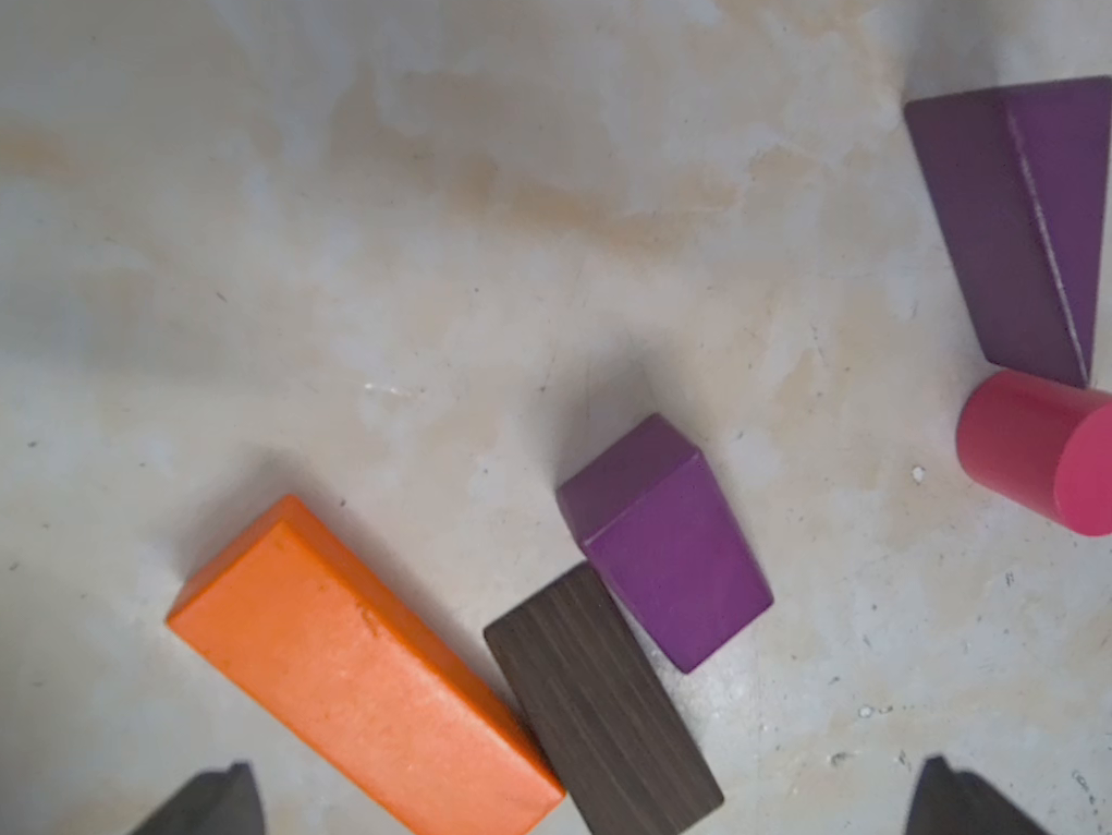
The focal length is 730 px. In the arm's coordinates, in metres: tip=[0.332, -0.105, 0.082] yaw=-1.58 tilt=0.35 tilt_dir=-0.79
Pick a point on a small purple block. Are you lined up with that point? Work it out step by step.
Small purple block: pixel (644, 507)
Where the gripper would land: (482, 546)
Gap right in the picture ~ 0.029 m
Gap up in the picture ~ 0.016 m
Picture right, in the arm's axes = (cos(yaw), sin(yaw)) = (cos(-1.58), sin(-1.58)) = (-0.009, -1.000)
Picture up, in the arm's axes = (-sin(yaw), cos(yaw)) = (1.000, -0.009)
Move = gap right * picture right + gap up * picture up = 0.029 * (-0.009, -1.000) + 0.016 * (1.000, -0.009) = (0.016, -0.029) m
Target = tip + move = (0.332, -0.105) + (0.016, -0.029) = (0.348, -0.134) m
Length of the move = sqrt(0.016**2 + (-0.029)**2) = 0.033 m
Lined up (within 0.02 m)? 0.033 >= 0.02, so no
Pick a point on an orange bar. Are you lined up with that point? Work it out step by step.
Orange bar: pixel (281, 610)
Where the gripper would land: (482, 546)
Gap right in the picture ~ -0.041 m
Gap up in the picture ~ -0.002 m
Picture right, in the arm's axes = (cos(yaw), sin(yaw)) = (cos(-1.58), sin(-1.58)) = (-0.009, -1.000)
Picture up, in the arm's axes = (-sin(yaw), cos(yaw)) = (1.000, -0.009)
Move = gap right * picture right + gap up * picture up = -0.041 * (-0.009, -1.000) + (-0.002) * (1.000, -0.009) = (-0.002, 0.041) m
Target = tip + move = (0.332, -0.105) + (-0.002, 0.041) = (0.330, -0.064) m
Length of the move = sqrt((-0.002)**2 + 0.041**2) = 0.041 m
Lined up (within 0.02 m)? 0.041 >= 0.02, so no
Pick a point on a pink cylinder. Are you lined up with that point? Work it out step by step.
Pink cylinder: pixel (1065, 447)
Where the gripper would land: (482, 546)
Gap right in the picture ~ 0.121 m
Gap up in the picture ~ 0.023 m
Picture right, in the arm's axes = (cos(yaw), sin(yaw)) = (cos(-1.58), sin(-1.58)) = (-0.009, -1.000)
Picture up, in the arm's axes = (-sin(yaw), cos(yaw)) = (1.000, -0.009)
Move = gap right * picture right + gap up * picture up = 0.121 * (-0.009, -1.000) + 0.023 * (1.000, -0.009) = (0.022, -0.121) m
Target = tip + move = (0.332, -0.105) + (0.022, -0.121) = (0.354, -0.226) m
Length of the move = sqrt(0.022**2 + (-0.121)**2) = 0.123 m
Lined up (within 0.02 m)? 0.123 >= 0.02, so no
